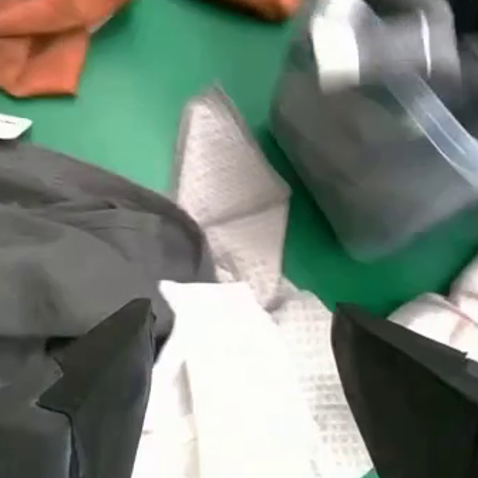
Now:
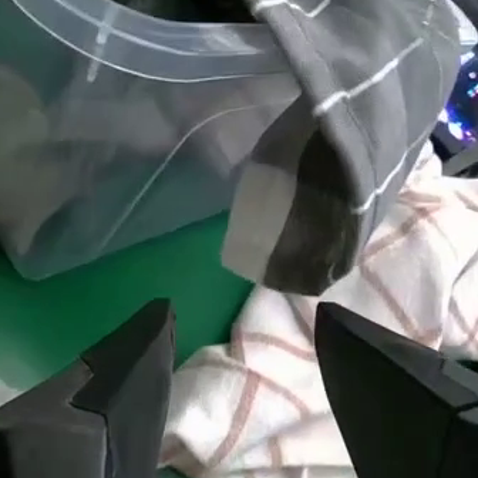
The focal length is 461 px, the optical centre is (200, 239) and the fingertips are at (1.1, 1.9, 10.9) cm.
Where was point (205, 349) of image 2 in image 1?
[427, 294]
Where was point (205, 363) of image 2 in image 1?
[427, 302]
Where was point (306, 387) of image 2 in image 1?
out of view
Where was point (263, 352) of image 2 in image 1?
[475, 305]
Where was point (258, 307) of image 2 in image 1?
[474, 276]
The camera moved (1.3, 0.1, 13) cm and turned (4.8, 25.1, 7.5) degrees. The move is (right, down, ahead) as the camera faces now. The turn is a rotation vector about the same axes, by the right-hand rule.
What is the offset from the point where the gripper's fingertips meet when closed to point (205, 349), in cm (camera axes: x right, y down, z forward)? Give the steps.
In image 1: (427, 294)
Lens distortion: small
Corrected for the turn = (427, 294) rotated by (-4.8, -25.1, -7.5) degrees = (217, 311)
Disparity in y = 311 − 349 = -38 px
Pixels from centre = 311 − 239 = 72 px
Depth = (focal length × move down − pixels from centre × move ahead) / disparity = (461 × 0.1 − 72 × 13) / (-38) = (46.1 − 936) / (-38) = -889.9 / (-38) = 23.4 cm
Right of the camera = (x − centre x) × depth / focal length = (205 − 200) × 23.4 / 461 = 0.3 cm
Down from the camera = (y − centre y) × depth / focal length = (349 − 239) × 23.4 / 461 = 5.6 cm
Offset = (right, down, depth) − fingertips = (0.3, 5.6, 23.4) − (1.1, 1.9, 10.9) = (-0.8, 3.7, 12.5) cm
Is that point where the fingertips would close? no
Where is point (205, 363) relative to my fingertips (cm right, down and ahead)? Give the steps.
In image 1: (427, 302)
Lens distortion: small
Corrected for the turn = (427, 302) rotated by (-4.8, -25.1, -7.5) degrees = (219, 319)
Disparity in y = 319 − 363 = -44 px
Pixels from centre = 319 − 239 = 80 px
Depth = (focal length × move down − pixels from centre × move ahead) / disparity = (461 × 0.1 − 80 × 13) / (-44) = (46.1 − 1040) / (-44) = -993.9 / (-44) = 22.6 cm
Right of the camera = (x − centre x) × depth / focal length = (205 − 200) × 22.6 / 461 = 0.2 cm
Down from the camera = (y − centre y) × depth / focal length = (363 − 239) × 22.6 / 461 = 6.1 cm
Offset = (right, down, depth) − fingertips = (0.2, 6.1, 22.6) − (1.1, 1.9, 10.9) = (-0.9, 4.2, 11.7) cm
Is that point where the fingertips would close? no
